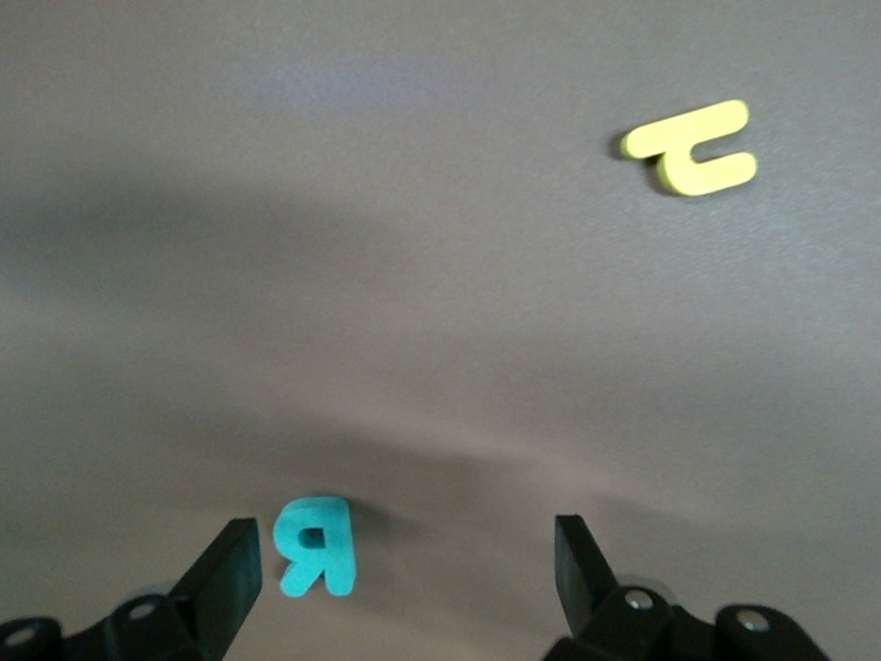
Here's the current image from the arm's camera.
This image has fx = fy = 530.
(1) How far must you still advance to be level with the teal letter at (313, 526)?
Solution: ~0.5 inches.
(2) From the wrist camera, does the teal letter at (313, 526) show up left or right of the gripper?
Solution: Left.
